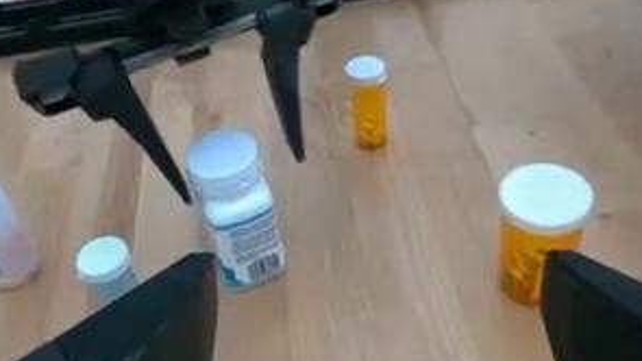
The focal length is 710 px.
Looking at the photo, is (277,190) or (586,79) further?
(586,79)

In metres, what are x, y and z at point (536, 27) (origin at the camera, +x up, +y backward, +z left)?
(0.127, -0.578, -0.178)

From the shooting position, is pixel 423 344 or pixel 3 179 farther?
pixel 3 179

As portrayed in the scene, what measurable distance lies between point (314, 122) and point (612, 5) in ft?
0.93

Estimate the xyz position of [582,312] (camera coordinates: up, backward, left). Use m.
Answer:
(-0.017, -0.093, -0.034)

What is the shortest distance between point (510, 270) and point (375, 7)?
334mm

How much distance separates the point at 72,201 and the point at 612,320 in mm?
444

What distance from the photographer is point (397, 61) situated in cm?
56.2

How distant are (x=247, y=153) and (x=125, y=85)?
7.1 cm

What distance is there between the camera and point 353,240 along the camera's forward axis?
427 mm

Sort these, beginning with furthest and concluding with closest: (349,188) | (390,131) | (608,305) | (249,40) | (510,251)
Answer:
(249,40), (390,131), (349,188), (510,251), (608,305)

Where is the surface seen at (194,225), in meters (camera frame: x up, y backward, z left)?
(-0.028, -0.450, 0.081)

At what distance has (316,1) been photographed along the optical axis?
369 millimetres

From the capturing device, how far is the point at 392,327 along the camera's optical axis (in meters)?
0.38

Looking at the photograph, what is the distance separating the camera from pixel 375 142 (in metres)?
0.48

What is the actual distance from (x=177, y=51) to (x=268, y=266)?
0.424ft

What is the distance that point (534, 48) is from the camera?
21.91 inches

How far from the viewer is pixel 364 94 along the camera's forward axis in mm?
457

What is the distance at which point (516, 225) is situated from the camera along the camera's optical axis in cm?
34.3

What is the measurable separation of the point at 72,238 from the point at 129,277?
11.3 centimetres

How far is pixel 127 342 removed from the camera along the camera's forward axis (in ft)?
0.24

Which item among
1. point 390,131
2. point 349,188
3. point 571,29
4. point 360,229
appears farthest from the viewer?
point 571,29

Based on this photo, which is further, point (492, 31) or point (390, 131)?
point (492, 31)
